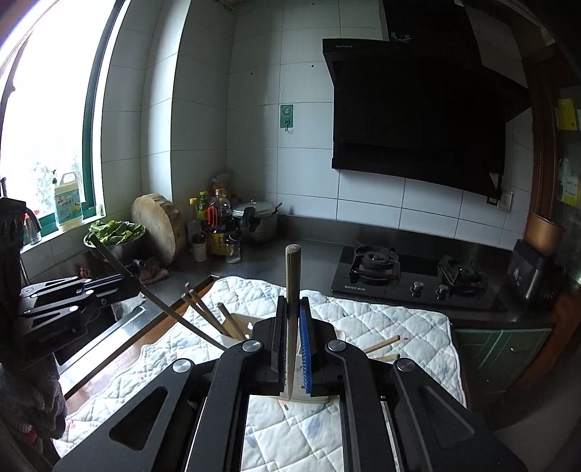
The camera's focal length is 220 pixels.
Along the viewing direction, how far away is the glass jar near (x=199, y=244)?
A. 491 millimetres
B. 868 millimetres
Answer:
B
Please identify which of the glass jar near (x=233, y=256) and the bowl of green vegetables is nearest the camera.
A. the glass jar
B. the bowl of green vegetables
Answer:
B
